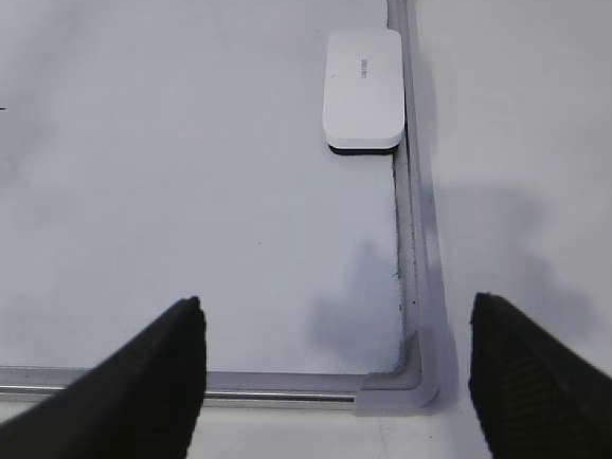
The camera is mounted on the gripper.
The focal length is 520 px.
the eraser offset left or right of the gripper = 2.7 cm right
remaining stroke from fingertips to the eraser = 30.9 cm
